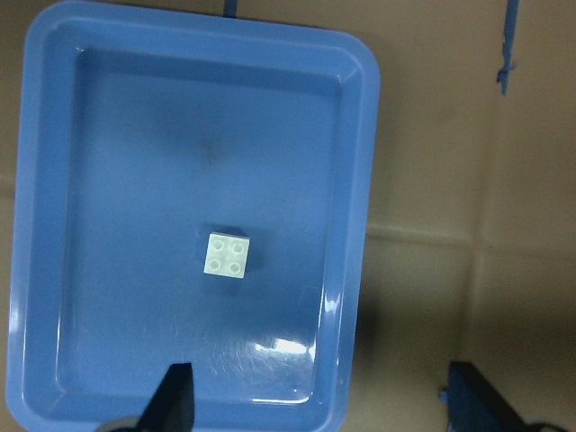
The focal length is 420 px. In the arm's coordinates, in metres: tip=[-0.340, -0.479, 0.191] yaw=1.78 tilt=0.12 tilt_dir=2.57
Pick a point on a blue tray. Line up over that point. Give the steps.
Blue tray: pixel (175, 128)
Going straight down, the gripper lands at: (286, 279)
Error right in the picture ~ -0.090 m
Error up in the picture ~ 0.129 m
Picture right, in the arm's axes = (cos(yaw), sin(yaw)) = (cos(1.78), sin(1.78)) = (-0.208, 0.978)
Picture up, in the arm's axes = (-sin(yaw), cos(yaw)) = (-0.978, -0.208)
Move = error right * picture right + error up * picture up = -0.090 * (-0.208, 0.978) + 0.129 * (-0.978, -0.208) = (-0.107, -0.115) m
New position = tip + move = (-0.340, -0.479) + (-0.107, -0.115) = (-0.447, -0.594) m
Distance to move = sqrt((-0.107)**2 + (-0.115)**2) = 0.157 m
Already lined up (within 0.02 m)? 0.157 >= 0.02, so no
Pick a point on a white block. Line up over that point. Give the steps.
White block: pixel (227, 252)
Going straight down, the gripper lands at: (286, 279)
Error right in the picture ~ -0.048 m
Error up in the picture ~ 0.028 m
Picture right, in the arm's axes = (cos(yaw), sin(yaw)) = (cos(1.78), sin(1.78)) = (-0.208, 0.978)
Picture up, in the arm's axes = (-sin(yaw), cos(yaw)) = (-0.978, -0.208)
Move = error right * picture right + error up * picture up = -0.048 * (-0.208, 0.978) + 0.028 * (-0.978, -0.208) = (-0.017, -0.053) m
New position = tip + move = (-0.340, -0.479) + (-0.017, -0.053) = (-0.357, -0.532) m
Distance to move = sqrt((-0.017)**2 + (-0.053)**2) = 0.056 m
Already lined up (within 0.02 m)? 0.056 >= 0.02, so no
